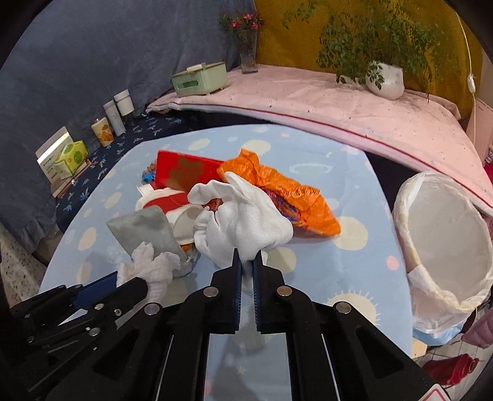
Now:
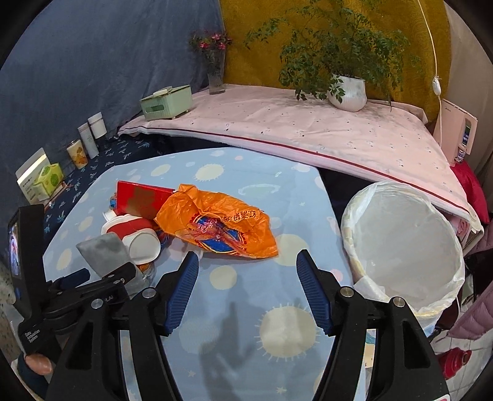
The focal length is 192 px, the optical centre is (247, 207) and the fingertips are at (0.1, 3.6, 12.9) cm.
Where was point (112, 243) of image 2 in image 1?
[154, 219]
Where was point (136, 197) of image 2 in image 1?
[179, 169]
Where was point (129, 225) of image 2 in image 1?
[171, 199]
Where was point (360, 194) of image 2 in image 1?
[411, 182]
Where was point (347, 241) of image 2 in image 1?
[403, 227]
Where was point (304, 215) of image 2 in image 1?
[360, 198]
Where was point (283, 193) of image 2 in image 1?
[337, 174]
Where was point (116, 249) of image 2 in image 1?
[158, 227]
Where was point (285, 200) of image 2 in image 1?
[340, 182]
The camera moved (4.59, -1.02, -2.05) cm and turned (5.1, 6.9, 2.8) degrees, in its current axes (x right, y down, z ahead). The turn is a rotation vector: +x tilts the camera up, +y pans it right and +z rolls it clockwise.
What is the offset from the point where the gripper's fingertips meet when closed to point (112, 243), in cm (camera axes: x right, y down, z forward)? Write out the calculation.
Same point in image 1: (154, 219)
Lens distortion: too large to triangulate
Depth ≈ 17.5 cm
Right of the camera ≈ -15.4 cm
Down from the camera ≈ 4.1 cm
Offset = (right, down, depth) - fingertips = (-15.4, 4.1, 17.5) - (0.1, 3.6, 12.9) = (-15.5, 0.5, 4.6) cm
Between the fingers? no
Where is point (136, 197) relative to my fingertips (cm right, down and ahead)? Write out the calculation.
Same point in image 1: (179, 169)
Lens distortion: too large to triangulate
Depth ≈ 24.9 cm
Right of the camera ≈ -16.5 cm
Down from the camera ≈ -1.4 cm
Offset = (right, down, depth) - fingertips = (-16.5, -1.4, 24.9) - (0.1, 3.6, 12.9) = (-16.6, -5.0, 12.0) cm
Between the fingers? no
